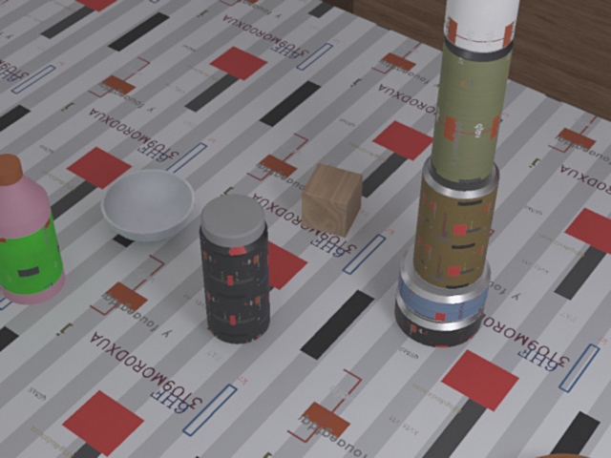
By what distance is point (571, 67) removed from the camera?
2.413 meters

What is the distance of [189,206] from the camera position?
1156mm

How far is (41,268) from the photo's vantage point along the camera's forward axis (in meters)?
1.056

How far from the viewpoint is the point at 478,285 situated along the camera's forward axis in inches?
39.75

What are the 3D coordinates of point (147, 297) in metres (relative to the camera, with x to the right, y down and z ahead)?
(-0.157, 0.068, 1.091)

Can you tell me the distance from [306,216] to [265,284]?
15.9 cm

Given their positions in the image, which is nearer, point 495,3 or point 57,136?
point 495,3

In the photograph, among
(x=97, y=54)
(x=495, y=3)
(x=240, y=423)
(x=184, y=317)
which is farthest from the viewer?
(x=97, y=54)

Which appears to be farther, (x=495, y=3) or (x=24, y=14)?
(x=24, y=14)

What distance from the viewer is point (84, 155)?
1.243 m

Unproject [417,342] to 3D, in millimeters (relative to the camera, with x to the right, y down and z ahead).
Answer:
(106, 107, 1045)

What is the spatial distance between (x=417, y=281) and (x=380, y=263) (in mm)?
116

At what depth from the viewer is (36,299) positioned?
1079 mm

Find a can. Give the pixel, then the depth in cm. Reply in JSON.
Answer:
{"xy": [453, 229], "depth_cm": 94.7}

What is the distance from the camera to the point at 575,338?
105.7cm

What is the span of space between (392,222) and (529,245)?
144 mm

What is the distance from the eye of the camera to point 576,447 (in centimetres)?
96.9

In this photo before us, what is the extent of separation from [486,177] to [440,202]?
4.4 centimetres
